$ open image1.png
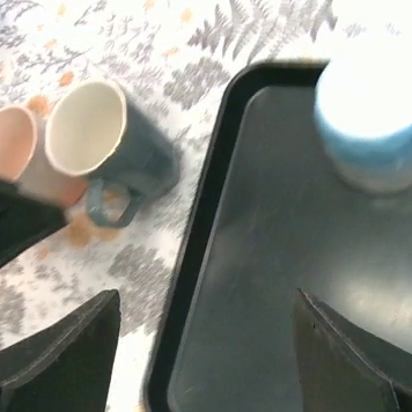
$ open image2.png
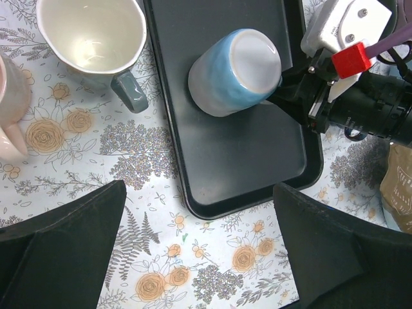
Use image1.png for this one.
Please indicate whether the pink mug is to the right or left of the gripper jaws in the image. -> Left.
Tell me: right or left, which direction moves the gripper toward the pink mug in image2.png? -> Left.
